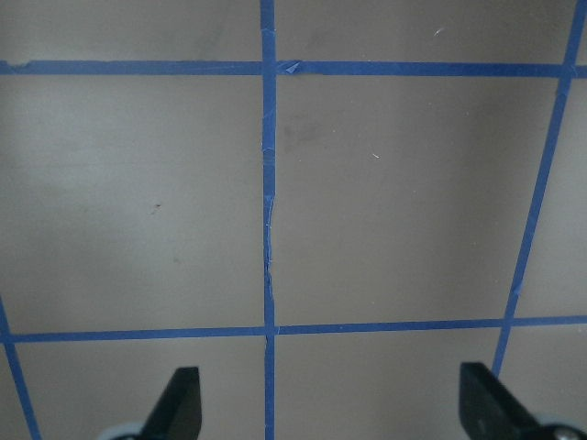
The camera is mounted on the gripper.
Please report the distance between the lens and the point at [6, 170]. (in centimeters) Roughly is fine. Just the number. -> 33
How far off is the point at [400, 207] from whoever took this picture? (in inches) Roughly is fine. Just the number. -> 15
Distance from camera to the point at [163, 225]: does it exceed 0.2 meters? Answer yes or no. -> yes
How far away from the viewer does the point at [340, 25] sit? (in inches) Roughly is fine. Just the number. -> 12
